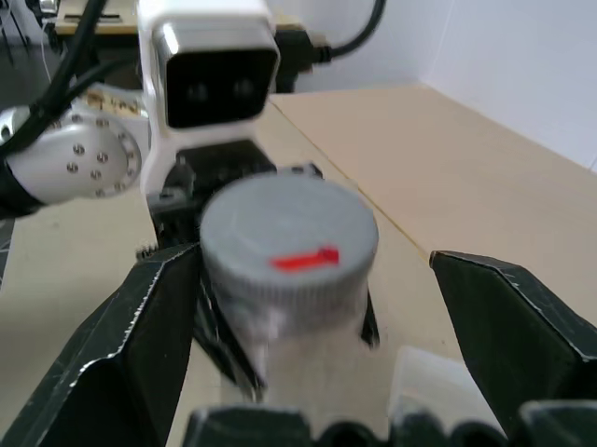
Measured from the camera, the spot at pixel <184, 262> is 8.1 centimeters away.
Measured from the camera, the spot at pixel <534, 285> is 7.0 centimeters away.
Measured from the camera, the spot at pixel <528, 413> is 5.0 centimeters away.
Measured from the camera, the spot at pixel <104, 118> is 20.9 centimeters away.
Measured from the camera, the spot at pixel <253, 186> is 11.3 centimeters away.
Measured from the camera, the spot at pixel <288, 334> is 9.0 centimeters away.
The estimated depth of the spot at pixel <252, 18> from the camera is 12.2 centimeters.
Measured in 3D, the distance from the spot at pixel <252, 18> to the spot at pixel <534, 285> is 11.3 centimeters.
